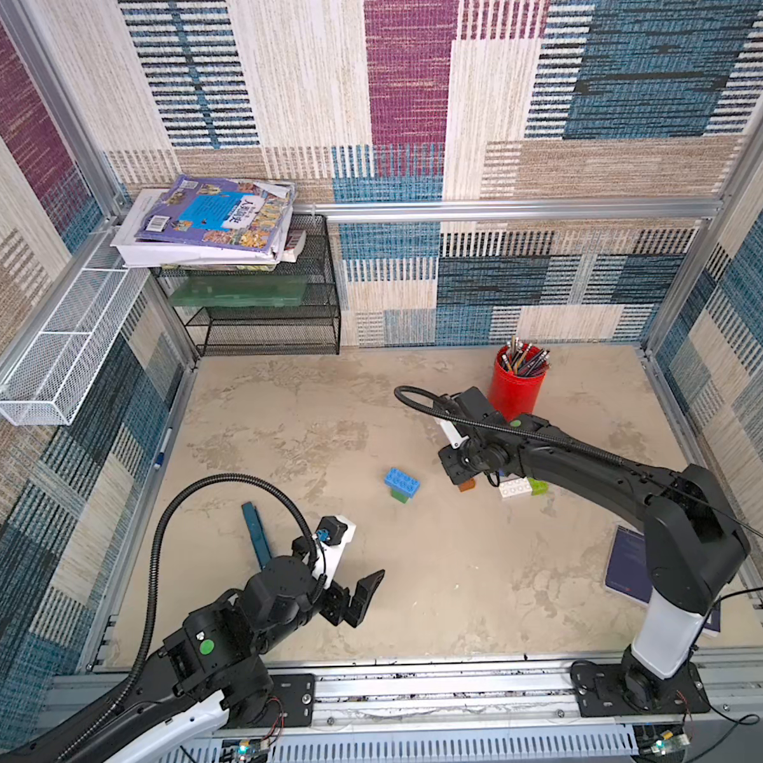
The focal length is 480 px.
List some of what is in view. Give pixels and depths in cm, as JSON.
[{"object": "green folder on shelf", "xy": [182, 290], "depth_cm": 100.4}, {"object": "stack of books", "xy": [196, 223], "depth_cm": 80.6}, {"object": "black wire mesh shelf", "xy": [288, 306], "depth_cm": 96.1}, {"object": "white wire basket", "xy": [51, 381], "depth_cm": 72.0}, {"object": "pens in cup", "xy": [524, 359], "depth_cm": 103.9}]
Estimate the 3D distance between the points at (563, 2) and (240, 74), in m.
0.507
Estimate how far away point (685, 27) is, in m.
0.743
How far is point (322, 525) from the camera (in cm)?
64.5
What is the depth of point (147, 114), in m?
0.819
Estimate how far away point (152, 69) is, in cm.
77.1
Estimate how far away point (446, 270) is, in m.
1.098
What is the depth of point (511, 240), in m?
1.052
